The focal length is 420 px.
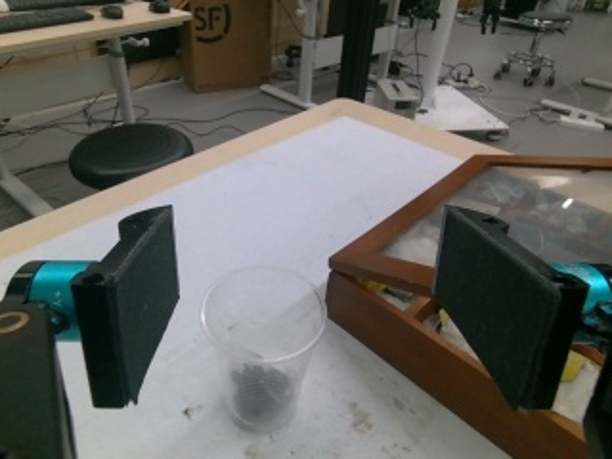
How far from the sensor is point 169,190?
486mm

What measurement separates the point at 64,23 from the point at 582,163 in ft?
4.700

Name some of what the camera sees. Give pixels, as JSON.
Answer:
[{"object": "plastic cup", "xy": [262, 354]}]

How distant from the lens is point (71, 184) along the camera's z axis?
1.646 meters

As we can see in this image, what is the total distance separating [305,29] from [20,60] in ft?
4.722

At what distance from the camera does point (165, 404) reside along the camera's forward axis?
10.92 inches

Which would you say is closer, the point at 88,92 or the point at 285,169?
the point at 285,169

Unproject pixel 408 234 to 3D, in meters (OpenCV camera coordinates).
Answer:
(0.085, 0.004, 0.360)

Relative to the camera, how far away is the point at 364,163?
1.874 feet

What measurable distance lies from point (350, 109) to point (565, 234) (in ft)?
1.495

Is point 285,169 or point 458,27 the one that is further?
point 458,27

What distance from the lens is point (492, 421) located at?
10.72 inches

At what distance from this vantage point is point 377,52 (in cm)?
253.7

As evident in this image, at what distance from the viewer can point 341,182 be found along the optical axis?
0.527 metres

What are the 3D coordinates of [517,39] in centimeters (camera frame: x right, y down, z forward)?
(190.8, -173.1, 392.8)

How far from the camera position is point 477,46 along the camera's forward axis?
3.621 metres

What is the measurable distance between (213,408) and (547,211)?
338 mm
